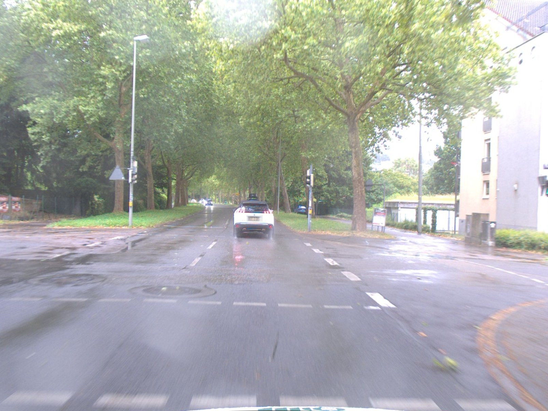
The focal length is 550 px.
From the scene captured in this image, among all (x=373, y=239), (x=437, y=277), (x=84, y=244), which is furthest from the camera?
(x=373, y=239)

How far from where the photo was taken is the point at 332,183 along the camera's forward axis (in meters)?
71.4

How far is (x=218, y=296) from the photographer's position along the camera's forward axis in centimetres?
898

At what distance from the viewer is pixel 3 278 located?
10485mm

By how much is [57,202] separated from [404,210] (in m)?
34.4

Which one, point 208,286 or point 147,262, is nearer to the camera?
point 208,286

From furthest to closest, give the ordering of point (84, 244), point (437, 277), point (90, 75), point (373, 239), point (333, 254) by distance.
point (90, 75) > point (373, 239) > point (84, 244) > point (333, 254) > point (437, 277)

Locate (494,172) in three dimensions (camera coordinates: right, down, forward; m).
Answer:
(14.77, -2.10, 37.11)

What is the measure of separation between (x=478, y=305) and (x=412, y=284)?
6.52 ft

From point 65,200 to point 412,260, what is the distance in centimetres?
3722

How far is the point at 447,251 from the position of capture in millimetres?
21480

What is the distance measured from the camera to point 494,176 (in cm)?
3702

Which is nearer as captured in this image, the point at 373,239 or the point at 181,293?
the point at 181,293

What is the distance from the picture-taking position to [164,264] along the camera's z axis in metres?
13.1

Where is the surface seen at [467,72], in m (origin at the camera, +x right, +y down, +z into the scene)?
(7.35, -4.80, 20.98)

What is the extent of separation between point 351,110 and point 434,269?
15184 millimetres

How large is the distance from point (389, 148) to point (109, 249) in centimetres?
2164

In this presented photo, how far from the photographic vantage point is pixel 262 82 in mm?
27899

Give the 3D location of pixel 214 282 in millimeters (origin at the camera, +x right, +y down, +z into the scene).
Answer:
(-1135, 1398, 10568)

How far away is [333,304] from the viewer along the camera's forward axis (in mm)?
8684

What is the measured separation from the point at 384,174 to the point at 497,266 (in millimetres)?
59396

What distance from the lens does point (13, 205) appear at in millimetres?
37873

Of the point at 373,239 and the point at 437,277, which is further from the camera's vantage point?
the point at 373,239
